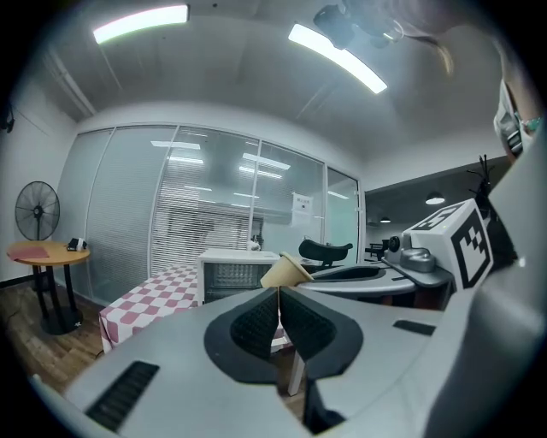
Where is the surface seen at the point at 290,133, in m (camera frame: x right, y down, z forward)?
(0.237, -1.291, 1.715)

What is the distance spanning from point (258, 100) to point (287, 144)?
35.49 inches

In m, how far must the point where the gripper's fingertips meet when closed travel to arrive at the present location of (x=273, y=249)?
1.42

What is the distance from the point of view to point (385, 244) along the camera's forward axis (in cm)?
146.5

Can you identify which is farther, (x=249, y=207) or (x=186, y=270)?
(x=249, y=207)

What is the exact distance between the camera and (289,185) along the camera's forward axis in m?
1.65

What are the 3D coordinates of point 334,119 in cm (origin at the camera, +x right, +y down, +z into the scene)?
(117.8, -197.1, 201.0)

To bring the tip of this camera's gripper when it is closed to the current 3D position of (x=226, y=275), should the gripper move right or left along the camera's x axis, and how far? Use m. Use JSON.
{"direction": "left", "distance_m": 0.305}

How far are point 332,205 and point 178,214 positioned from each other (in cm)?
207.8

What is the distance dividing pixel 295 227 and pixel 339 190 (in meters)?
1.10

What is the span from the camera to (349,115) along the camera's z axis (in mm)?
1814

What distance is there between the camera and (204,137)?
51.64 inches

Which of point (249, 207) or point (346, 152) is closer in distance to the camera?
point (249, 207)

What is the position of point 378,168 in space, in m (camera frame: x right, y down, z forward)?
(1.912, -0.943, 1.909)

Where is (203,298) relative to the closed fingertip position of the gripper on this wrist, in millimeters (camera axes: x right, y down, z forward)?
(-325, 299, 378)

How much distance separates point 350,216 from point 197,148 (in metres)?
2.52

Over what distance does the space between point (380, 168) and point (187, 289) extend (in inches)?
121.01

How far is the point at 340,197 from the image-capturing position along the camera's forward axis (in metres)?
2.01

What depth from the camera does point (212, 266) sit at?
2.374 feet

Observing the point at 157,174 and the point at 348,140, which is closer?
the point at 157,174

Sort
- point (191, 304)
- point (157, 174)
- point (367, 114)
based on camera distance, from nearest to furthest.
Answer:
point (191, 304) → point (157, 174) → point (367, 114)

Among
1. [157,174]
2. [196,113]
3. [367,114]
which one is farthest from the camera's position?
[367,114]

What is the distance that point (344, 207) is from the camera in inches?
79.63

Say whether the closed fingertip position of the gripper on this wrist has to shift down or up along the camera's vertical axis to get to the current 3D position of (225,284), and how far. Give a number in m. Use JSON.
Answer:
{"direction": "down", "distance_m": 0.355}

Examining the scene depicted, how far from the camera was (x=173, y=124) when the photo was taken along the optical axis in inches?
45.50

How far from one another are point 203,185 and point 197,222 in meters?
0.42

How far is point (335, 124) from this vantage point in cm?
203.8
